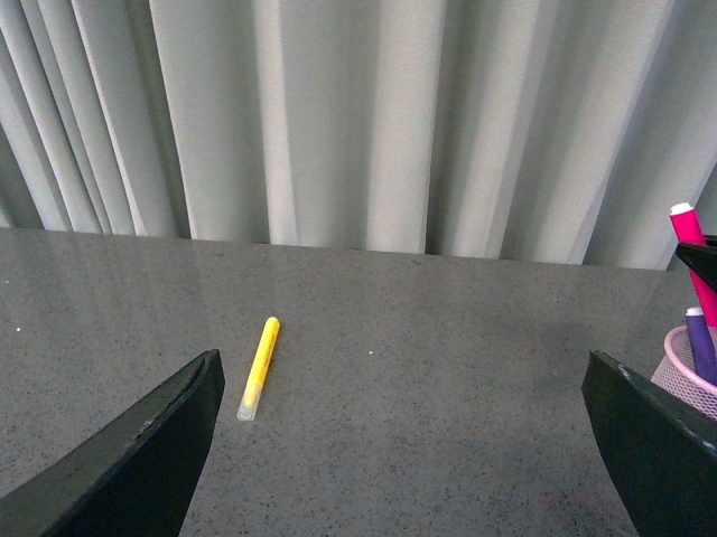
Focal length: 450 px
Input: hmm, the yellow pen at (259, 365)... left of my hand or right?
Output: left
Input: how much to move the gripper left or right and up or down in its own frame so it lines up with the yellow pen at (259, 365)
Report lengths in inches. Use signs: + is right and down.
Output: -4.1, 8.9
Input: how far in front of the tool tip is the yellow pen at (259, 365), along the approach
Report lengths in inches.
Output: 10.1
